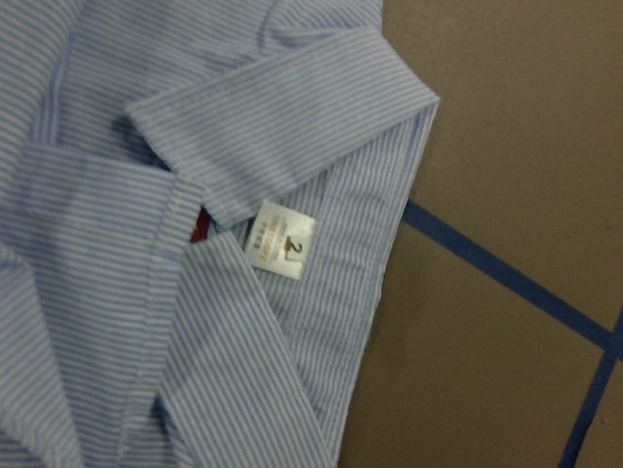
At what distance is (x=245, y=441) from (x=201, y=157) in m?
0.114

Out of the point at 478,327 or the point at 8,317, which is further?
the point at 478,327

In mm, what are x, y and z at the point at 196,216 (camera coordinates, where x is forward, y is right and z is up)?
(174, -45, 6)

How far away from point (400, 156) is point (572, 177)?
0.109 metres

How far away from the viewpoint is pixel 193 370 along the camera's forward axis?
6.92 inches

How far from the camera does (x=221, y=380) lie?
17.8cm

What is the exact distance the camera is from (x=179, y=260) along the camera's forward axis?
17.0 cm

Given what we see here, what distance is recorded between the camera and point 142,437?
170mm

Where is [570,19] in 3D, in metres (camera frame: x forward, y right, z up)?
(0.246, 0.142, 0.117)

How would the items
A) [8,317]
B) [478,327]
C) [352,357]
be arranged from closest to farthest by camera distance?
[8,317] < [352,357] < [478,327]

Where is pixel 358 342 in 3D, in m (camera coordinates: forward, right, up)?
(0.200, 0.020, -0.049)

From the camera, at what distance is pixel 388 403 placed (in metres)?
0.208

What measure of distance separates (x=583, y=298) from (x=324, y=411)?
6.12 inches

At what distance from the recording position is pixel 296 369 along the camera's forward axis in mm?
189

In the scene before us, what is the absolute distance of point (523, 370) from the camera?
0.756 ft

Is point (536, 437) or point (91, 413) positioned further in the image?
point (536, 437)

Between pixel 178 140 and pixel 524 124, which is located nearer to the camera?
pixel 178 140

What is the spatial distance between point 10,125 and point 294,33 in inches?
4.56

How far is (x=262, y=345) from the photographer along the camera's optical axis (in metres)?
0.184

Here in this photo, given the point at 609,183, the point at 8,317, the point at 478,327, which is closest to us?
the point at 8,317

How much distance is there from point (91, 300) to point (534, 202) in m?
0.213

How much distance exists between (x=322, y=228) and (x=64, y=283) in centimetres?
10.1

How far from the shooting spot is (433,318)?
0.216 meters
